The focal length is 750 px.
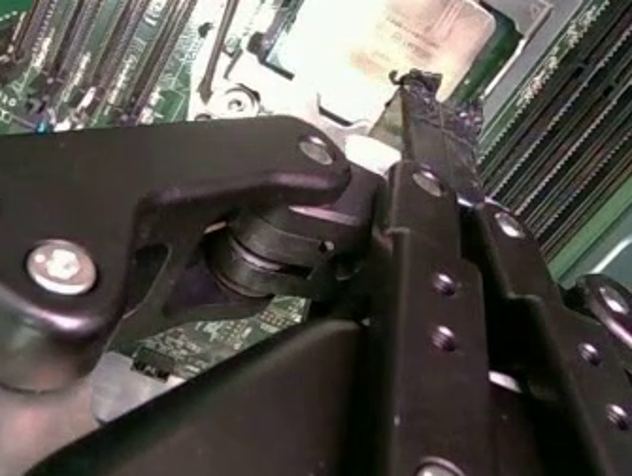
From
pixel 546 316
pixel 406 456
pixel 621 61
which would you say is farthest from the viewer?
pixel 621 61

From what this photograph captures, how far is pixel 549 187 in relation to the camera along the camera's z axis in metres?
0.210

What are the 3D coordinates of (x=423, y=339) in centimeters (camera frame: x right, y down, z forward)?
(1.2, 1.1, 8.2)

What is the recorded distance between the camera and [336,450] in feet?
0.241

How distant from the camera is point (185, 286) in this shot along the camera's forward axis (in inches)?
4.18

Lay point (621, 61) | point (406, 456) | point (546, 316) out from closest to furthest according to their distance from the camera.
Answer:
point (406, 456)
point (546, 316)
point (621, 61)

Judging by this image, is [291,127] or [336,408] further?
[291,127]

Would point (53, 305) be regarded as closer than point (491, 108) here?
Yes

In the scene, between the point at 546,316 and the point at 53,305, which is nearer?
the point at 53,305

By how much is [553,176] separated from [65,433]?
0.167m

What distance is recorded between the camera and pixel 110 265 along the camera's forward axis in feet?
0.249

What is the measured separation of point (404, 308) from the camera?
3.34 inches

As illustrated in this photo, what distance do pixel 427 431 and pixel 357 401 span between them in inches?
0.40

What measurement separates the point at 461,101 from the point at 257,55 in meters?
0.053

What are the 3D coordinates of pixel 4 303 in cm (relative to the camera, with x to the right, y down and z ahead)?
(-2.7, 0.6, 6.7)

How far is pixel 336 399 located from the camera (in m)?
0.079

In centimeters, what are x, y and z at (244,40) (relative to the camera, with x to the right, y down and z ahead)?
(-1.8, -4.9, 18.4)

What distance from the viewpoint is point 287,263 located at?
0.110m

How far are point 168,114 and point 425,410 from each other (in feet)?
0.485

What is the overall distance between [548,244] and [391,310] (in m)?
0.150

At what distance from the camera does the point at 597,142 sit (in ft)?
0.657

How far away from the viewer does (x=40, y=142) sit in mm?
87

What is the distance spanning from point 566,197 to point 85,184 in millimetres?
160
